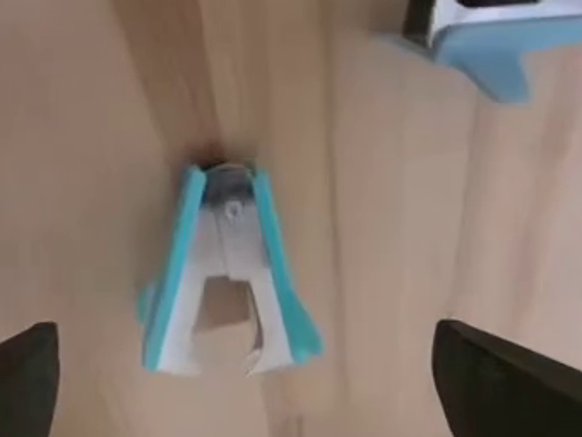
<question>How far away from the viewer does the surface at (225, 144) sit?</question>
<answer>0.136 m</answer>
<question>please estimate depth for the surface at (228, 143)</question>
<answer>0.136 m</answer>
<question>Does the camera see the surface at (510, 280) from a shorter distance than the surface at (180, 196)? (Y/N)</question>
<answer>N</answer>
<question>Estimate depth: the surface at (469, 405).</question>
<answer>0.097 m</answer>
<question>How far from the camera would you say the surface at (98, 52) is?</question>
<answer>0.117 m</answer>
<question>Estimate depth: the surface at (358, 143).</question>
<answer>0.146 m</answer>
